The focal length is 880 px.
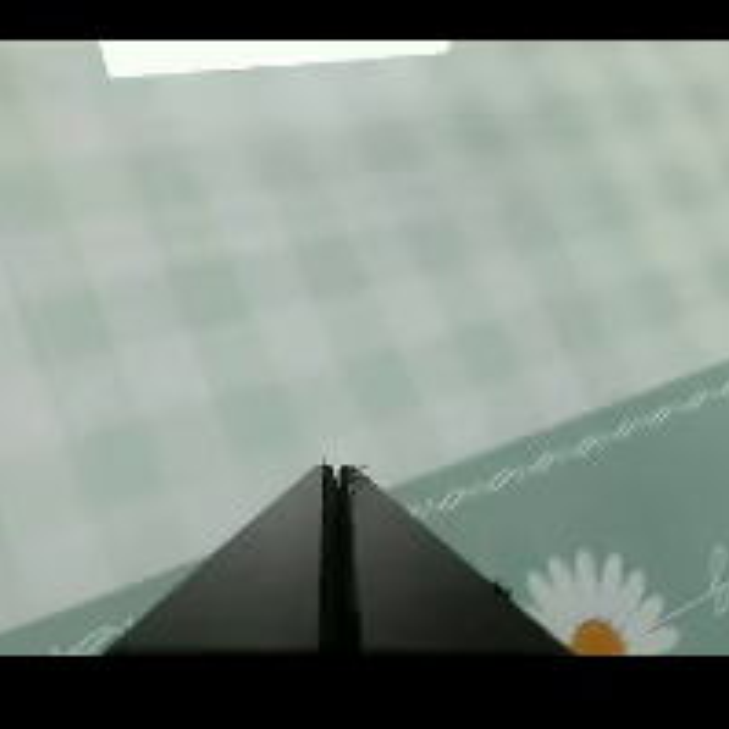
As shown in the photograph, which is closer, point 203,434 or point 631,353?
point 203,434

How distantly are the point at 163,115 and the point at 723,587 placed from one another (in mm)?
452

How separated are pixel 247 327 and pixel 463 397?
140 mm

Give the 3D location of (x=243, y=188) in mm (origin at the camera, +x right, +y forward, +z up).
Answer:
(-71, 519, 104)

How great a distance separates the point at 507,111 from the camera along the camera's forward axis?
2.053 ft

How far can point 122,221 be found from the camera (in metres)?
0.48

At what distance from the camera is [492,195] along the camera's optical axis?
0.60 meters

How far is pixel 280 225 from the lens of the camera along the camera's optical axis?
521 millimetres

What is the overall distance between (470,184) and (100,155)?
245 millimetres

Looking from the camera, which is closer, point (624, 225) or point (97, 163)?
point (97, 163)

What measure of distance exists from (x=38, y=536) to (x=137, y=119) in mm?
240

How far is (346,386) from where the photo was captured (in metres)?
0.51

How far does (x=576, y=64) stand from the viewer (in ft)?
2.19

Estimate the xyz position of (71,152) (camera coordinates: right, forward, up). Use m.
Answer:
(-0.160, 0.478, 0.116)

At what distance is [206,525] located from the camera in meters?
0.45

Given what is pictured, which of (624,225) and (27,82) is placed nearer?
(27,82)

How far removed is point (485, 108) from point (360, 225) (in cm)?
14.5

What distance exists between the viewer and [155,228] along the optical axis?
0.49 metres

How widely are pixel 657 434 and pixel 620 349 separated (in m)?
0.06

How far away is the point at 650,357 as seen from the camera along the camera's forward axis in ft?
2.01

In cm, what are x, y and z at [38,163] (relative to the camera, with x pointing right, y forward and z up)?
(-17.5, 46.8, 10.8)
